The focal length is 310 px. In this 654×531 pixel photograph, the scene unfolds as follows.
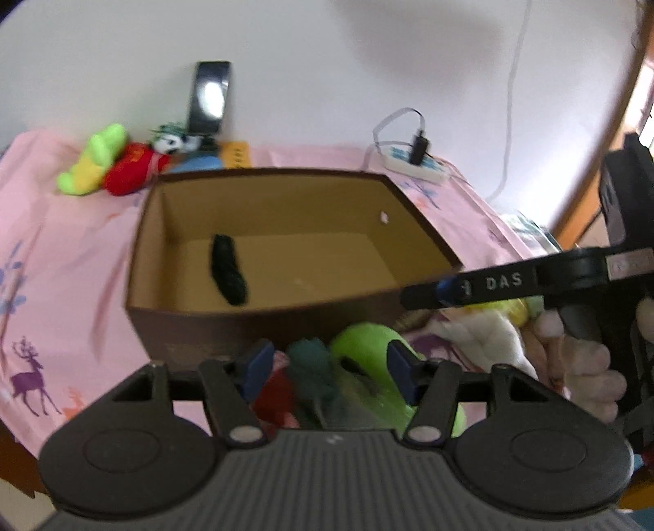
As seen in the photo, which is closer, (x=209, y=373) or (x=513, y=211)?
(x=209, y=373)

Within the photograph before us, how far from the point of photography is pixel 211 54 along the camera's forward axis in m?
0.463

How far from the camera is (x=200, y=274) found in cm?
35.3

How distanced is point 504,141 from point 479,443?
3.506 ft

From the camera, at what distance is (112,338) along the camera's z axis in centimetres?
26.2

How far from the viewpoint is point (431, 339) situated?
36.3 cm

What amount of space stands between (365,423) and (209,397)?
6.45 inches

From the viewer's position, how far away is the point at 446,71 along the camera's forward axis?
2.075ft

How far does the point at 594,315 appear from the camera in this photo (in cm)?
13.1

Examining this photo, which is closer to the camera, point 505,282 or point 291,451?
point 291,451

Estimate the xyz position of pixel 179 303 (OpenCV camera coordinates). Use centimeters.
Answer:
(-18.4, 3.6, 31.6)

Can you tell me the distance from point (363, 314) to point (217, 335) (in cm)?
12.5

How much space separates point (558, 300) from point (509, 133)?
3.054ft

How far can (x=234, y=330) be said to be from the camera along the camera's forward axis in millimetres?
220

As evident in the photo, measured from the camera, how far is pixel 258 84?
548 millimetres

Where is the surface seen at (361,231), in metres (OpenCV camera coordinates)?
(0.036, -0.065, 0.487)

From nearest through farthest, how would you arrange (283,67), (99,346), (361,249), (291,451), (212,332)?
(291,451) → (212,332) → (99,346) → (361,249) → (283,67)

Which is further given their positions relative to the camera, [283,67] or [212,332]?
[283,67]

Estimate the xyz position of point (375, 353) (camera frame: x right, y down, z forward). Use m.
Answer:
(0.028, 0.064, 0.232)

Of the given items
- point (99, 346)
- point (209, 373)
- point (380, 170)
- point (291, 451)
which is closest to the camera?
point (291, 451)

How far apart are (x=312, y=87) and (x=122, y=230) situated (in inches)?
19.38

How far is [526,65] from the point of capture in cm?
64.7

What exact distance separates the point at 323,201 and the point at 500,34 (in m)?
0.748
